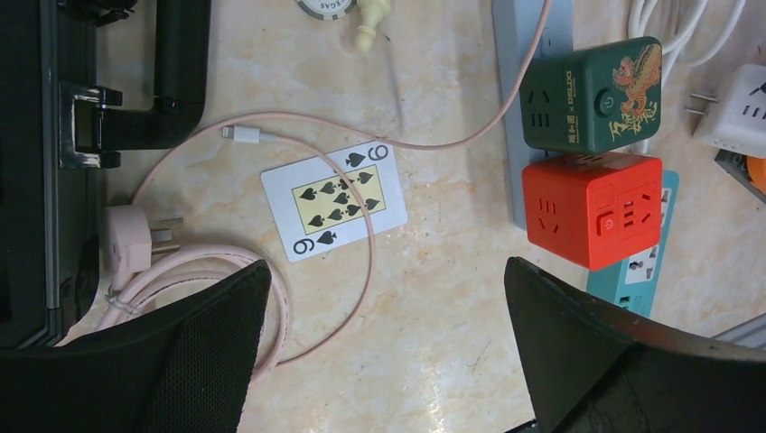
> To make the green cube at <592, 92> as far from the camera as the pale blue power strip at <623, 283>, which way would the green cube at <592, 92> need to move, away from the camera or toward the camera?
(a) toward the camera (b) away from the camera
(b)
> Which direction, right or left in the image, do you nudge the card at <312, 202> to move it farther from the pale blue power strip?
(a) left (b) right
(a)
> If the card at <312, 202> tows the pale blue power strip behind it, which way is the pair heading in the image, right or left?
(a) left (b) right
(a)
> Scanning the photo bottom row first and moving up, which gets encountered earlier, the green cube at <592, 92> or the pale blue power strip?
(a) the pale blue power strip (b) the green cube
(a)
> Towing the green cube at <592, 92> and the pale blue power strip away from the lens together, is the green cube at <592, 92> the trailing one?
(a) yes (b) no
(a)
